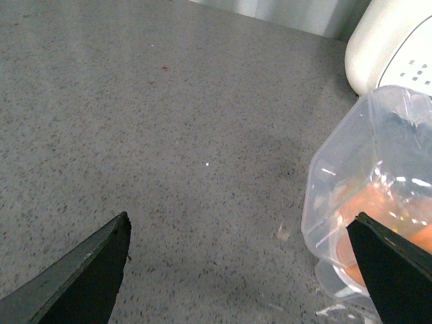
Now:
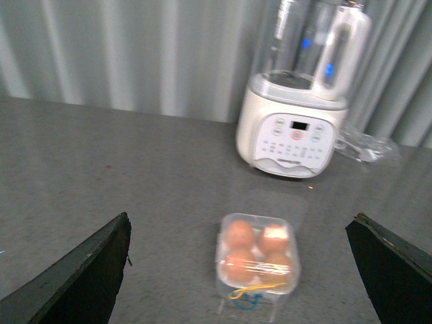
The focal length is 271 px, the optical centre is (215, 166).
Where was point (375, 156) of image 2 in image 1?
out of view
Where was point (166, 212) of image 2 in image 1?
[240, 144]
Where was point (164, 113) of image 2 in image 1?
[240, 11]
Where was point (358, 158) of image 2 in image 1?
out of view
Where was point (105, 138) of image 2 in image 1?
[163, 32]
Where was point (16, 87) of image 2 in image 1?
out of view
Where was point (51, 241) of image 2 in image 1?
[80, 158]
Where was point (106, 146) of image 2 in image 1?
[164, 42]
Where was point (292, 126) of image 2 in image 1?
out of view
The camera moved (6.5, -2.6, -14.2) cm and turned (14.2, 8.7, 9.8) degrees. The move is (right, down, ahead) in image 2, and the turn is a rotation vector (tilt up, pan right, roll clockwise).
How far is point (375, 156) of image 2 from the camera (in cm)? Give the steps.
Match in image 1: out of view, so can't triangulate
Depth by eye ≈ 68.0 cm
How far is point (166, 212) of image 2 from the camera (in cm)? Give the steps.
Match in image 1: (240, 144)
Lens distortion: small
With the camera's turn undone = (240, 144) rotated by (-14.2, -8.7, -9.8) degrees = (200, 211)
Parallax in x = 200 − 166 = 34 px
Pixels from centre = 200 − 215 = -15 px
Depth = (focal length × move right − pixels from centre × move ahead) / parallax = (271 × 6.5 − (-15) × (-14.2)) / 34 = (1761.5 − 213) / 34 = 1548.5 / 34 = 45.5 cm
